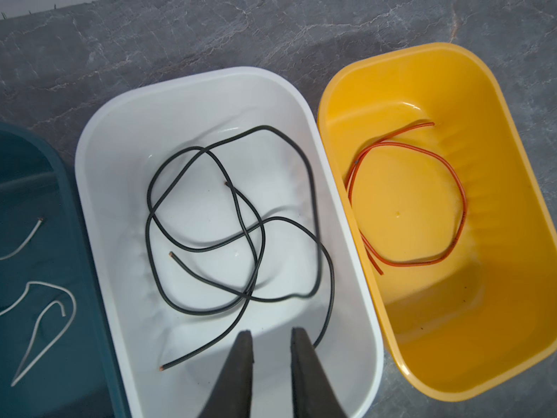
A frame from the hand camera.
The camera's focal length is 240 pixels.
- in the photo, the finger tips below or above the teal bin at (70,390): above
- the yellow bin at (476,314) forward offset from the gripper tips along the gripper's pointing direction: 98 mm
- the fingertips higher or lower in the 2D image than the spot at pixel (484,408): higher
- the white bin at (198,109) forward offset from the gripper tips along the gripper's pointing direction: 145 mm
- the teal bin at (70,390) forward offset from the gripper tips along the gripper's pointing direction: 51 mm
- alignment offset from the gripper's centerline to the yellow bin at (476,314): 201 mm to the right, then 99 mm down
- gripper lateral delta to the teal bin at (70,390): 157 mm to the left
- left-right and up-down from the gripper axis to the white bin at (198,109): 53 mm to the left, then 68 mm up
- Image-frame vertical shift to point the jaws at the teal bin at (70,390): down
